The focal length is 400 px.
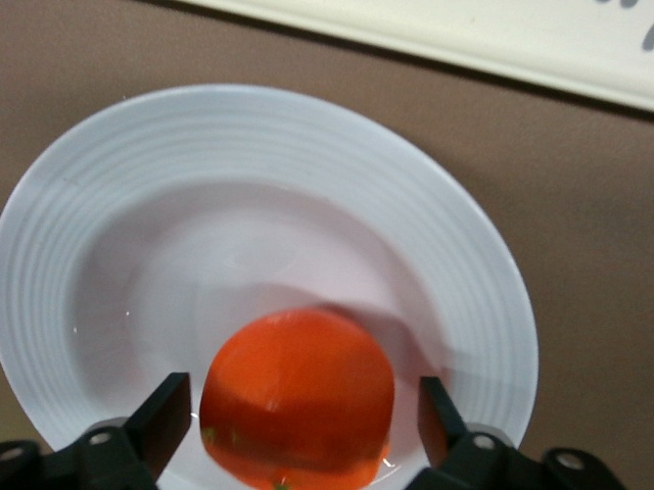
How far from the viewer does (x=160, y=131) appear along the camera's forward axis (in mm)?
127

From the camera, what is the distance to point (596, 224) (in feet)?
0.479

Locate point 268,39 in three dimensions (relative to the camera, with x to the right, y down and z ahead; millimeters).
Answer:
(-22, -74, 139)

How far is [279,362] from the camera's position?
0.133m

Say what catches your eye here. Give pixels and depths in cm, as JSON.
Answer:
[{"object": "plate", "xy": [255, 153], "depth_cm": 12.7}, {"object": "orange", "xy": [297, 393], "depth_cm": 12.9}]

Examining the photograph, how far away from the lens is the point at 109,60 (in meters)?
0.149

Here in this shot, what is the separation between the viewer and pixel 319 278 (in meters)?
0.161

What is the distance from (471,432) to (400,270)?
56mm

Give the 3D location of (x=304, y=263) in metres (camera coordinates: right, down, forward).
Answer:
(-0.010, 0.006, 0.158)

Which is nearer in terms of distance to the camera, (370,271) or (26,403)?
(370,271)

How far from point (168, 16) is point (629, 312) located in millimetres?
208

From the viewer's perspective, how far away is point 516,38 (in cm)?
12.7

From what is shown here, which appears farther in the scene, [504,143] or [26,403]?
[26,403]

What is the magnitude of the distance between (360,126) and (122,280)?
0.118 meters

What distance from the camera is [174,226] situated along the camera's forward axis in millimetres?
152

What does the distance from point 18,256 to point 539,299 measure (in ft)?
0.672

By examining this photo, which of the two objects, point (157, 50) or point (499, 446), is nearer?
point (499, 446)

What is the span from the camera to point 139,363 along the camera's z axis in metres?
0.180
